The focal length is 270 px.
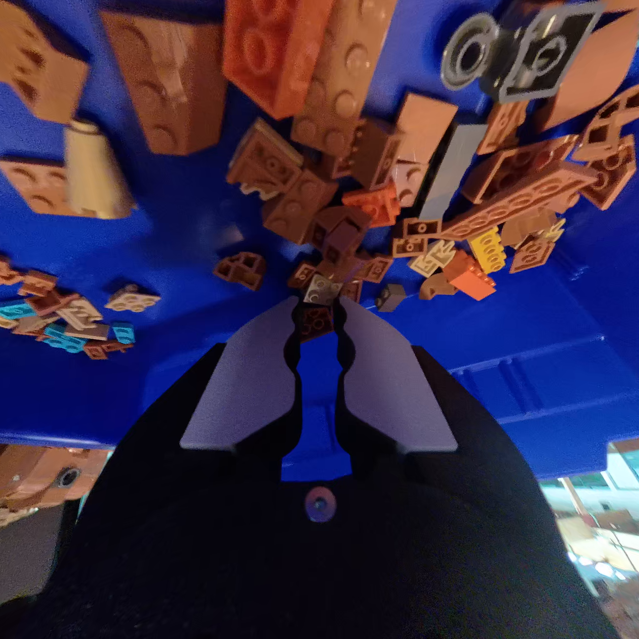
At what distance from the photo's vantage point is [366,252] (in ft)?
0.395

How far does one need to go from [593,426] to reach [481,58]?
0.466ft

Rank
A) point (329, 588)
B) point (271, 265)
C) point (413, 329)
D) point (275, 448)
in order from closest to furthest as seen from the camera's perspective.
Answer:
point (329, 588)
point (275, 448)
point (271, 265)
point (413, 329)

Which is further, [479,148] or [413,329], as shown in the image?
[413,329]

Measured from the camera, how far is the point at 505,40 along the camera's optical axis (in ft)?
0.202

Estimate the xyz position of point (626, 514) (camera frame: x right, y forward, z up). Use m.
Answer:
(4.852, 4.237, -3.085)

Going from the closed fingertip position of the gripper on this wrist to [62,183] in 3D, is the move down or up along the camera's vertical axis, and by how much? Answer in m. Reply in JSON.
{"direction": "up", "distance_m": 0.029}

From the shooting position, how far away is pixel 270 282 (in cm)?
13.3

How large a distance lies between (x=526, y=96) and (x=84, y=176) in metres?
0.116

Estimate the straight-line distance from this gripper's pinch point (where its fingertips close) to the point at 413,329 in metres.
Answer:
0.057

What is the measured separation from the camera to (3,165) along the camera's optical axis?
0.071 meters

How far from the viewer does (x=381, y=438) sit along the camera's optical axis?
2.59 inches

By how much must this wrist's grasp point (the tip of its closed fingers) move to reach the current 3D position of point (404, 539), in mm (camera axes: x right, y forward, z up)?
(15, -99, -47)

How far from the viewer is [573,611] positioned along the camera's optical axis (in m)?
0.041

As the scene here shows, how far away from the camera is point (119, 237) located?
0.099m

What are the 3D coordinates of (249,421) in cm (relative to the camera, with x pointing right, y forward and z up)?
(-1.8, 6.8, -2.6)

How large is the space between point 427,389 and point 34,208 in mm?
129

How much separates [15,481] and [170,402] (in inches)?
7.62

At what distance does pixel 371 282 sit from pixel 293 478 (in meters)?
0.113

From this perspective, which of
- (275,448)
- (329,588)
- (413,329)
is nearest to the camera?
(329,588)

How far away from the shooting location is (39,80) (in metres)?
0.058

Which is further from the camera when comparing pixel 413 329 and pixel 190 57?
pixel 413 329

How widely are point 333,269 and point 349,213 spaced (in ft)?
0.087

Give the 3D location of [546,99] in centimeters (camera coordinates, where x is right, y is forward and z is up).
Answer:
(6.7, 7.9, 6.5)

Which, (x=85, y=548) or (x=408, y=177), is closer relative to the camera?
(x=85, y=548)

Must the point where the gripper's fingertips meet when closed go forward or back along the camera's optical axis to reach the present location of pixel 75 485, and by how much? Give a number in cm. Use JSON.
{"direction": "forward", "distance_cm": 5.2}

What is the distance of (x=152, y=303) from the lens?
126mm
